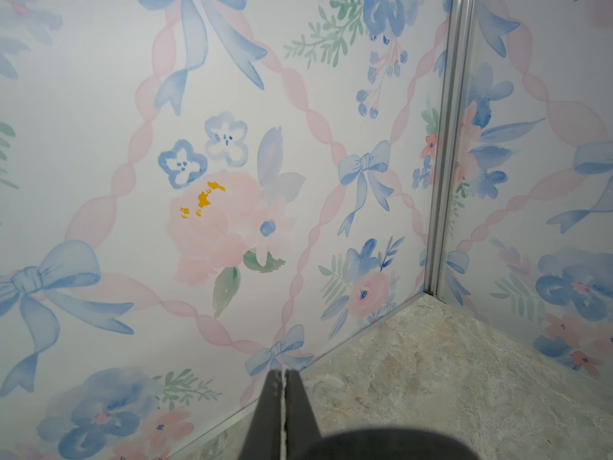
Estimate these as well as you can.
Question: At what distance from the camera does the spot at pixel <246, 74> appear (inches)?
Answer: 14.6 inches

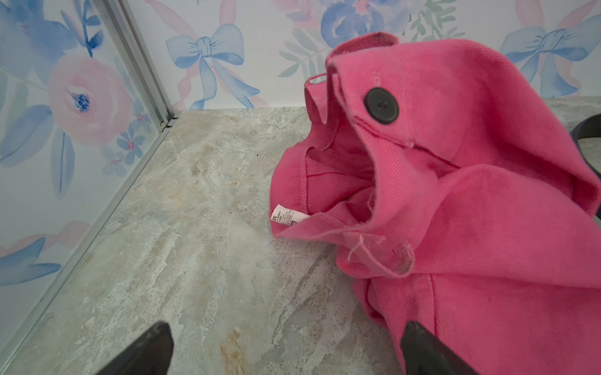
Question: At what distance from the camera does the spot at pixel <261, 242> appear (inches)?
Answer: 10.7 inches

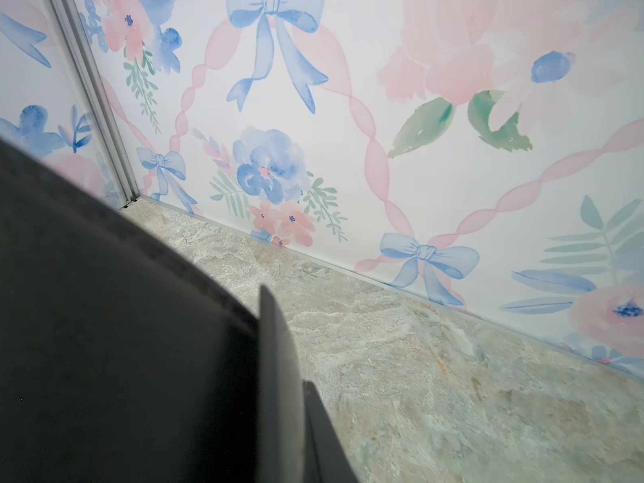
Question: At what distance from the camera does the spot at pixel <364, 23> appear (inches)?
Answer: 13.3 inches

